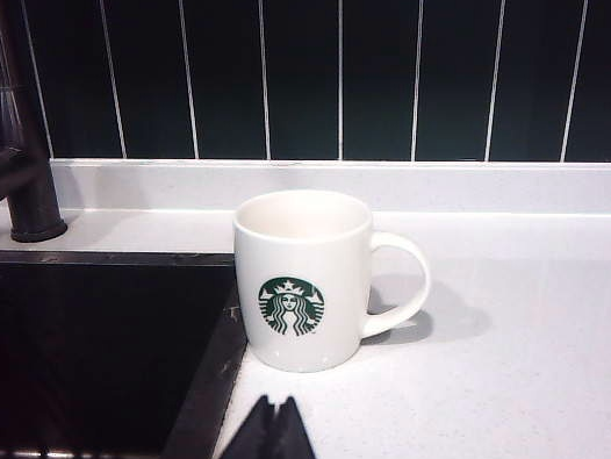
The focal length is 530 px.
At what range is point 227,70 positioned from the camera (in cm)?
53.4

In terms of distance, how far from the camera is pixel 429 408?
295mm

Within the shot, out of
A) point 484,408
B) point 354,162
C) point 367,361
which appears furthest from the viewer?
point 354,162

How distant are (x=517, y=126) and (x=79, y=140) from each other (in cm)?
46.2

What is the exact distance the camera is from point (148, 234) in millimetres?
530

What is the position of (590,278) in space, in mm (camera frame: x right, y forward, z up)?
(236, 429, -40)

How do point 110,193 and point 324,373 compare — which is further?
point 110,193

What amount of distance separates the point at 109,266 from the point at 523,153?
41.8cm

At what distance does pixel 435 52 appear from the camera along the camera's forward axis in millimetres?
512

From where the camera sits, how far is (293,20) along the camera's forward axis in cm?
51.1

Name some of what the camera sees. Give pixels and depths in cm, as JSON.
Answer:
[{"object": "mug", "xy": [303, 279], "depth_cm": 29.2}]

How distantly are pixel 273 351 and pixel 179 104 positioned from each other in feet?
1.079

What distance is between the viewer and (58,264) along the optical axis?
1.495 ft

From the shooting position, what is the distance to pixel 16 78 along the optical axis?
0.479 metres

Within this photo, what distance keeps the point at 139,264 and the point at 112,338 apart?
2.99 inches

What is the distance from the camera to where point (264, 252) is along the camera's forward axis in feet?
0.958

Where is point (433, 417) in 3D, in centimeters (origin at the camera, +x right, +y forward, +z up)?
(7.0, 28.8, -10.2)

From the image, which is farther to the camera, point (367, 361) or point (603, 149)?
point (603, 149)
